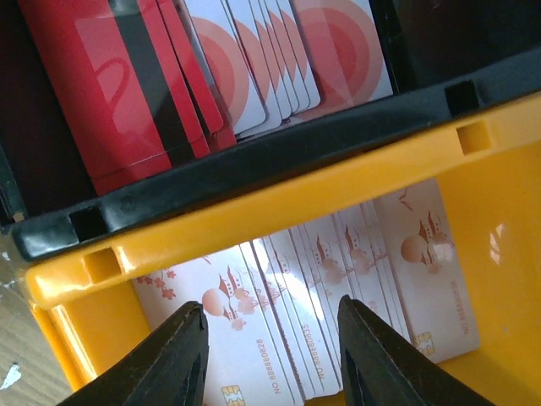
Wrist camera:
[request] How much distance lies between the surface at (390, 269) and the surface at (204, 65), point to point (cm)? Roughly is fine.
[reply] about 12 centimeters
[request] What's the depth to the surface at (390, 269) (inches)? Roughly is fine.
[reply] about 6 inches
